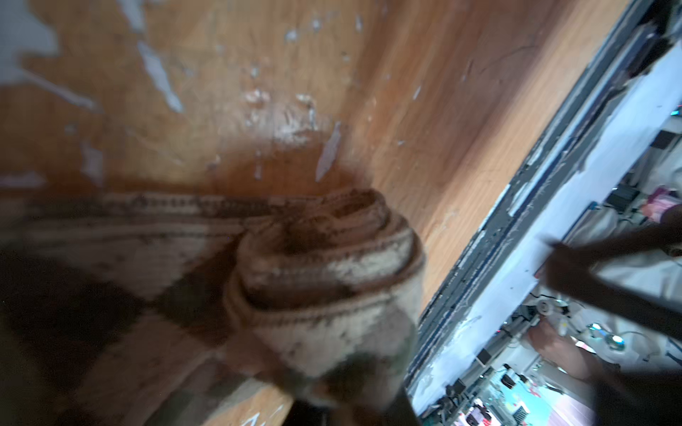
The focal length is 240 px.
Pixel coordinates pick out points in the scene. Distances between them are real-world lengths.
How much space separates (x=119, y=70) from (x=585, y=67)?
21.2 cm

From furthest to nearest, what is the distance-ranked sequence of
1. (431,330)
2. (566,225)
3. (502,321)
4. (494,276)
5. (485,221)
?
1. (502,321)
2. (566,225)
3. (494,276)
4. (431,330)
5. (485,221)

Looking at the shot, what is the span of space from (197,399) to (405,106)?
0.101m

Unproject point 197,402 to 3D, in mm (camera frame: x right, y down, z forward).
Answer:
(-42, 52, 68)

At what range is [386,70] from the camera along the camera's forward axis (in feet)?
0.217

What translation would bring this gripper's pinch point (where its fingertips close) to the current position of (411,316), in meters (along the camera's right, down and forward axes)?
(0.016, -0.027, -0.038)

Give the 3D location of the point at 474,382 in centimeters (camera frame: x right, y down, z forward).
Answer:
(4.3, 5.5, 8.0)

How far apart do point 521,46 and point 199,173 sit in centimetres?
12.1

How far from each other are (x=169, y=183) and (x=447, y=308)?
0.808ft

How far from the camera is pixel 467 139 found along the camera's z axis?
4.11 inches

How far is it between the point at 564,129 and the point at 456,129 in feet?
0.439

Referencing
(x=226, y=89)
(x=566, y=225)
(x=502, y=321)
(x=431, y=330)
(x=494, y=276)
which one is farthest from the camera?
(x=502, y=321)

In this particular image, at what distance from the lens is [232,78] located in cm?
4.8

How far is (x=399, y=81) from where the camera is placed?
0.070m

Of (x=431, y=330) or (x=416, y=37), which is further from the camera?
(x=431, y=330)

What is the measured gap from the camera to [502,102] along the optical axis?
10.5cm

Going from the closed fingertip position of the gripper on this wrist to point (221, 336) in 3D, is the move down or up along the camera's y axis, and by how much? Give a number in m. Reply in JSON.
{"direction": "up", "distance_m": 0.018}

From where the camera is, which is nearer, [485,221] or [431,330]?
[485,221]

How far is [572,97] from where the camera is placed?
14.9 centimetres

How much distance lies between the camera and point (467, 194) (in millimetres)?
130

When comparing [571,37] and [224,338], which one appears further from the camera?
[571,37]

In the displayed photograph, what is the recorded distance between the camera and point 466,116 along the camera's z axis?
0.096 meters

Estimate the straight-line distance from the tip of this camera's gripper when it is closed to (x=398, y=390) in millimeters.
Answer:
41

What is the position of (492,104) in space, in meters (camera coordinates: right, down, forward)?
(0.063, -0.040, 0.102)

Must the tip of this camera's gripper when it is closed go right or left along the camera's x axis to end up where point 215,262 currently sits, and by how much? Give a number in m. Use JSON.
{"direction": "left", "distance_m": 0.031}

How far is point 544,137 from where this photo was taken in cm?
15.7

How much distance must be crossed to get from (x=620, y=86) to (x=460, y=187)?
0.585 feet
